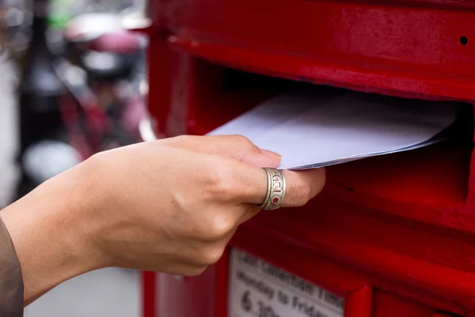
Could you estimate how far the silver ring is from the camera in centimeters?

49.9 cm or so.

Length of the straight line joining the white envelope near (341, 127) and the point at (305, 25) in centimeters?

Best guess: 6.0 cm.

What distance separates the white envelope from the camera in centimeters?

54.5 cm from the camera.

Give the depth of the point at (256, 57) relative to the camera. Answer in centimeters.

It's 54.0 cm away.

Depth reading at the point at (110, 242) in centimeters?

Close to 52.5 cm.

From the camera, how far is the point at (305, 25) in centimeters?

Its depth is about 52.3 cm.

